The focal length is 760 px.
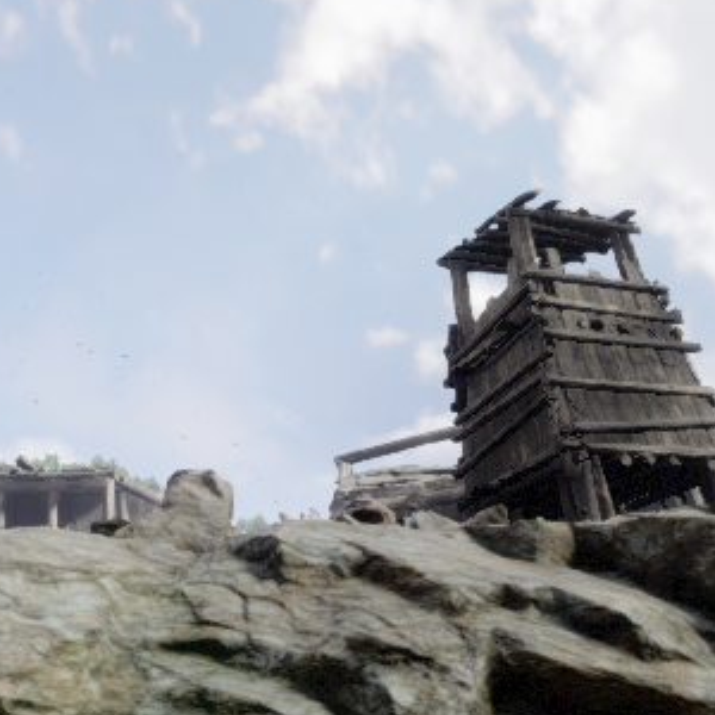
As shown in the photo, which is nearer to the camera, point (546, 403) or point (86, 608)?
point (86, 608)

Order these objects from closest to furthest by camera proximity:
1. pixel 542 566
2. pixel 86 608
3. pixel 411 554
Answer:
pixel 86 608, pixel 411 554, pixel 542 566

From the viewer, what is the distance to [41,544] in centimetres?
481

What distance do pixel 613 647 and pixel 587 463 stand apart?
9.99 meters

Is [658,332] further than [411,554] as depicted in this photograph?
Yes

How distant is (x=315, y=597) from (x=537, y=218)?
13.7 meters

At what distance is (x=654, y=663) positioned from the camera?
14.9 feet

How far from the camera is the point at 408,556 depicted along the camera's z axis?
5.29 metres

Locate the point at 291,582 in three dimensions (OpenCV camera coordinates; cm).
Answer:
(-46, 152, 500)

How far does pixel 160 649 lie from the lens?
169 inches

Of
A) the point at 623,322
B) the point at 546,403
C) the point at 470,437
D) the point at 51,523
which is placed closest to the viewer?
the point at 546,403

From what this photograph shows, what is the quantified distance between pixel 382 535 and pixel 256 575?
120 cm

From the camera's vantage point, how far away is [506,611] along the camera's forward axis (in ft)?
16.2

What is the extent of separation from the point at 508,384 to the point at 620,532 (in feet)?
31.9

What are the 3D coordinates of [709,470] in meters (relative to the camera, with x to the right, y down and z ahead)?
(6.34, 2.20, 15.41)

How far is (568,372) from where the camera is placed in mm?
15312

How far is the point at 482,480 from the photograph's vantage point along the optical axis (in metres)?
16.9

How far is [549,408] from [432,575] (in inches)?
407

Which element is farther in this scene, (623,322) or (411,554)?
(623,322)

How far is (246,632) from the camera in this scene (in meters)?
4.38

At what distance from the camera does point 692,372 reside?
1650cm

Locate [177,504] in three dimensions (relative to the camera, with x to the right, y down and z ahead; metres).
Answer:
(-1.46, 1.20, 5.90)

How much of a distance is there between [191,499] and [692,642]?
3590mm
